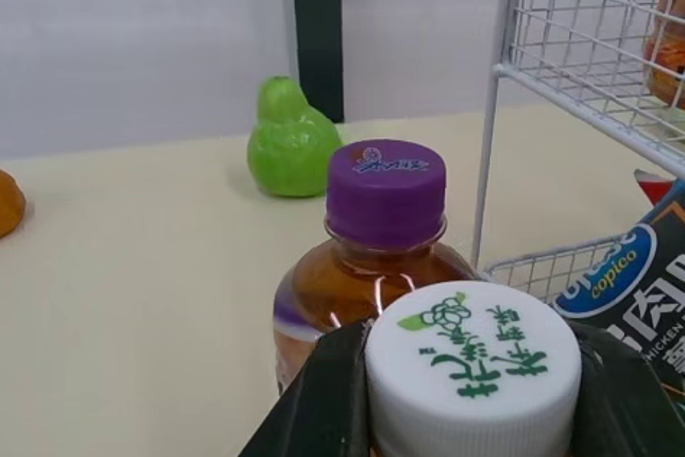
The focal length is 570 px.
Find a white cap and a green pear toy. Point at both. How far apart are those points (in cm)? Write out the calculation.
White cap: at (474, 375), depth ≈ 7.6 cm
Green pear toy: at (288, 136), depth ≈ 42.1 cm
Difference across the image ≈ 15.3 cm
Depth difference = 42.1 - 7.6 = 34.5 cm
Total distance = √(difference across the image² + depth difference²) = √(15.3² + 34.5²) = 37.7 cm
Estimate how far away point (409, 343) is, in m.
0.082
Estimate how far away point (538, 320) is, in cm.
8.6
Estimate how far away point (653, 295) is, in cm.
21.2
